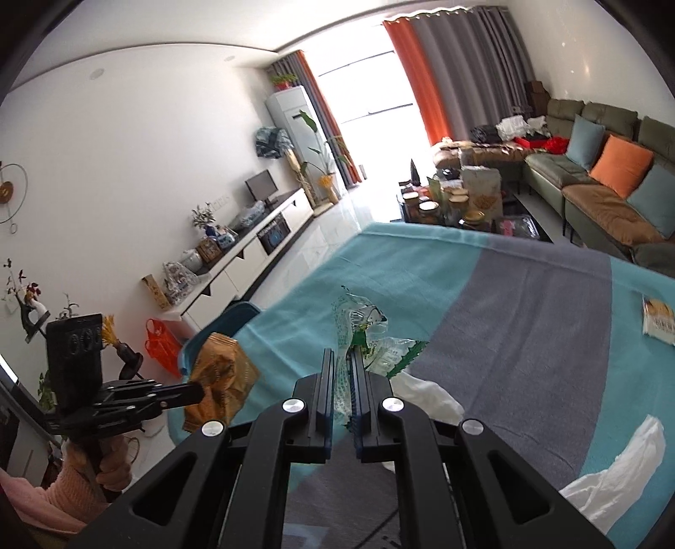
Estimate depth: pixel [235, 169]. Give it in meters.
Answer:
Approx. 2.22 m.
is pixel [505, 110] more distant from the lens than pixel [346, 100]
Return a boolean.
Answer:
False
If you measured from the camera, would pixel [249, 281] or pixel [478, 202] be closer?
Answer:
Pixel [478, 202].
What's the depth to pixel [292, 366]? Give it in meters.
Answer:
Approx. 0.24 m.
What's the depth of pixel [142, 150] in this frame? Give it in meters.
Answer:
Approx. 1.33 m.
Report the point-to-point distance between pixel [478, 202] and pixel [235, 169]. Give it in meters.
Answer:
Approx. 2.26 m.
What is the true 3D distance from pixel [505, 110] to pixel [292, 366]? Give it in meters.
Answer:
Approx. 3.52 m.
